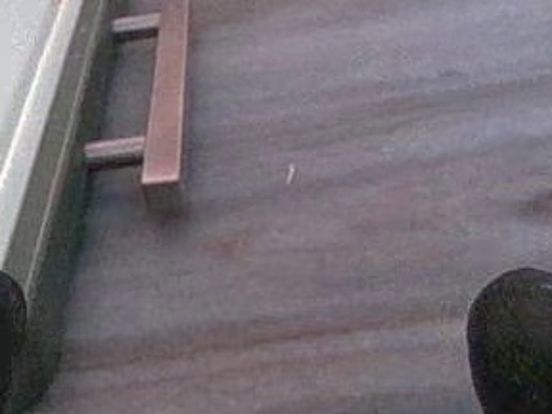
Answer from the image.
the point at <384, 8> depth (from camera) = 32.9 cm
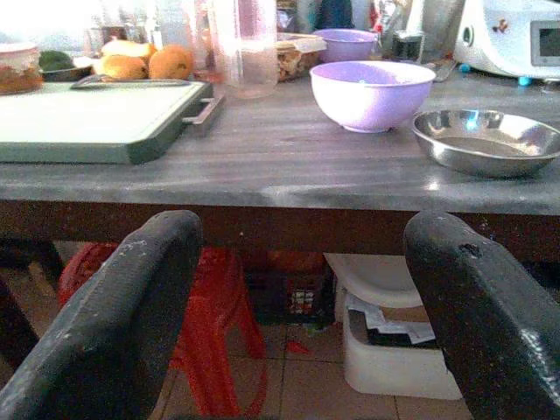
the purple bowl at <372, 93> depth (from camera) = 35.7 cm
